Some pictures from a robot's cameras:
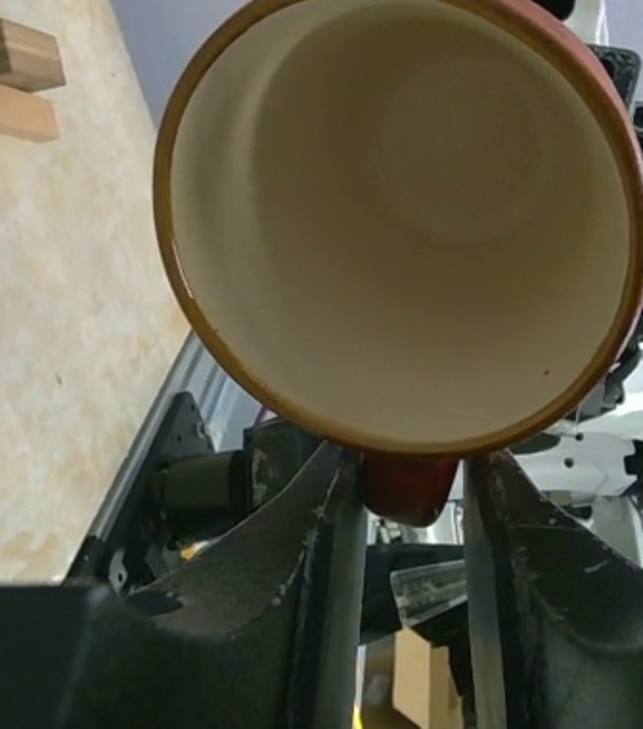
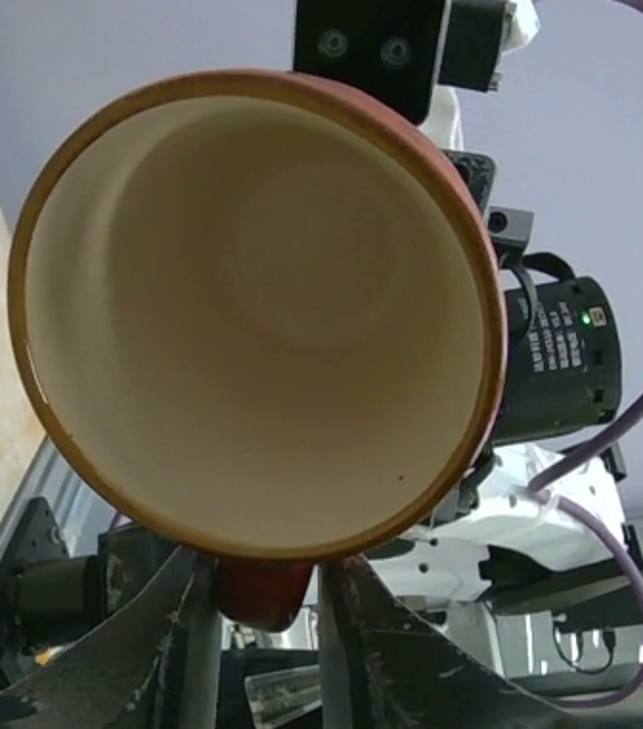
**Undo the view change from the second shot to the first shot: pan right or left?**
right

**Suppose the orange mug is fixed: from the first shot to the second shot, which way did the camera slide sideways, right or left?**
right

